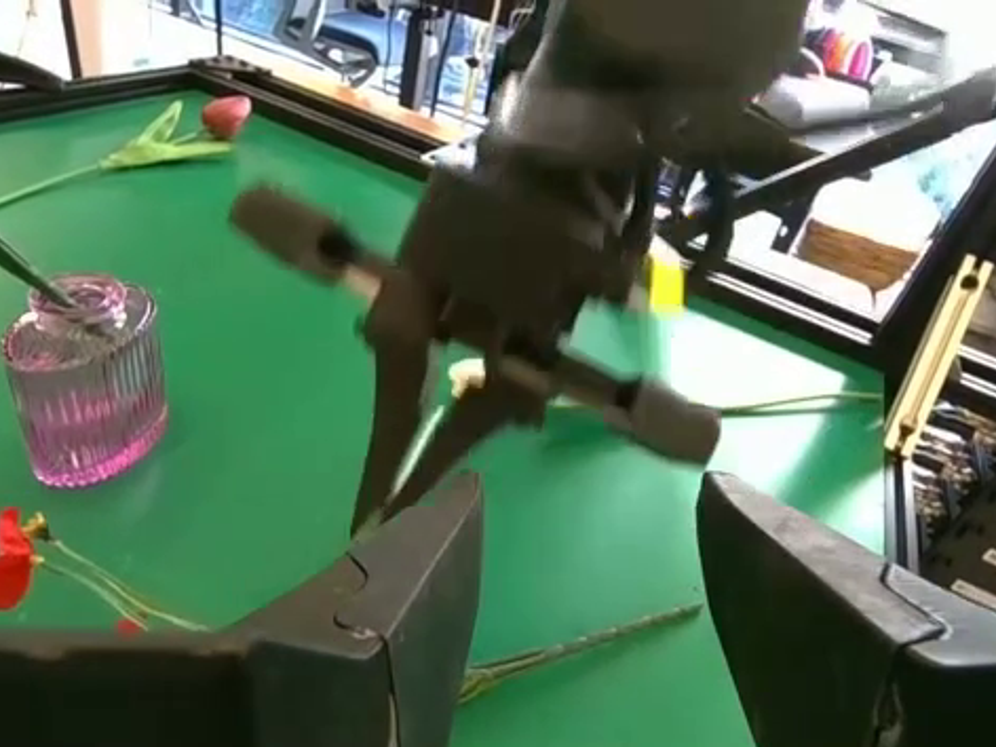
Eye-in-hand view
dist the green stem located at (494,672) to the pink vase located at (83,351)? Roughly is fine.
210 mm
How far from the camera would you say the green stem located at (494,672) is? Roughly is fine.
274 mm
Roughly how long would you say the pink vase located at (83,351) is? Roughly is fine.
92 mm
